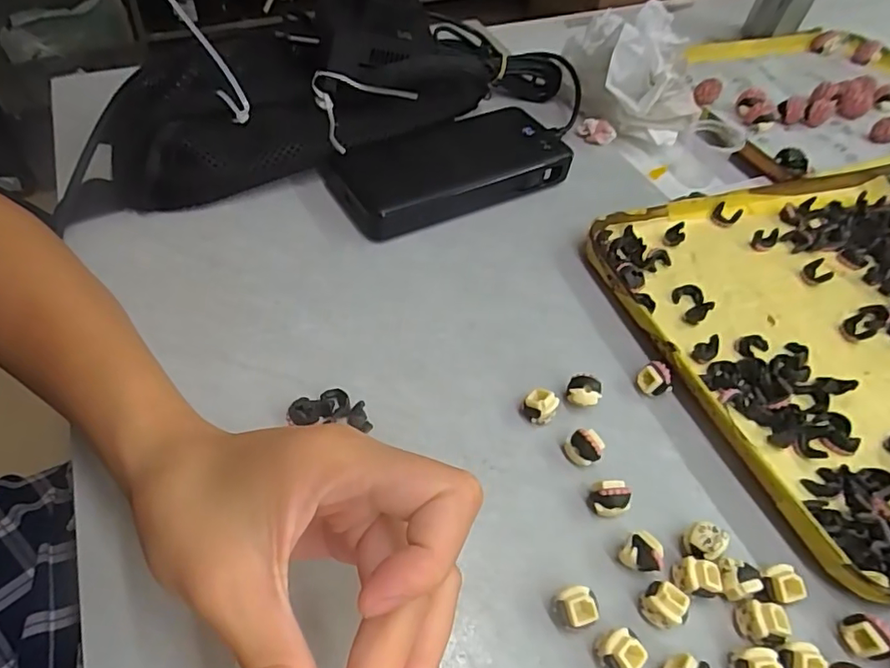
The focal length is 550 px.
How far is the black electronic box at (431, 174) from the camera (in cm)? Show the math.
Edge pixels: (342, 208), (560, 136)
Actual size ≈ 15.9 cm
Size in pixels = sqrt((560 - 342)^2 + (208 - 136)^2) = 230 px
Depth = focal length * actual size / size in pixels = 550 * 15.9 / 230 = 38.0 cm
